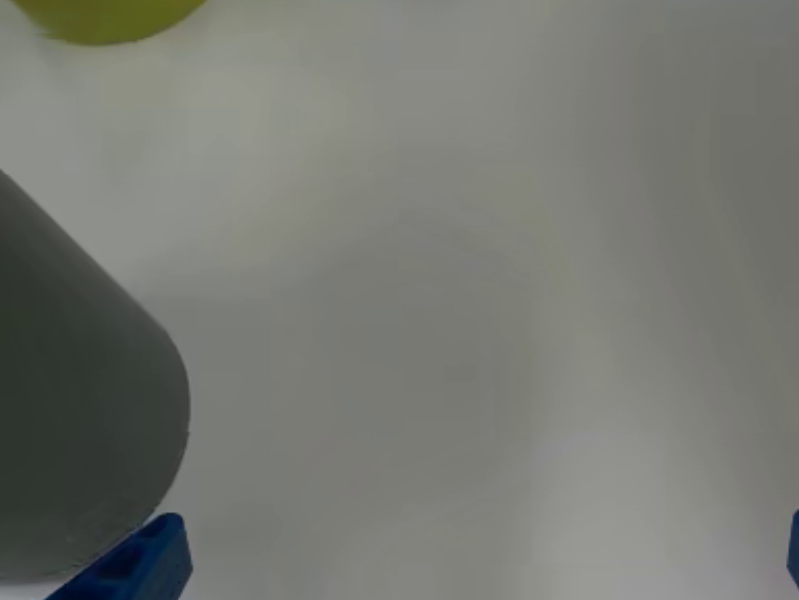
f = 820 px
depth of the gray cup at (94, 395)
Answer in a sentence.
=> In camera coordinates, the gray cup at (94, 395) has a depth of 33.5 centimeters.
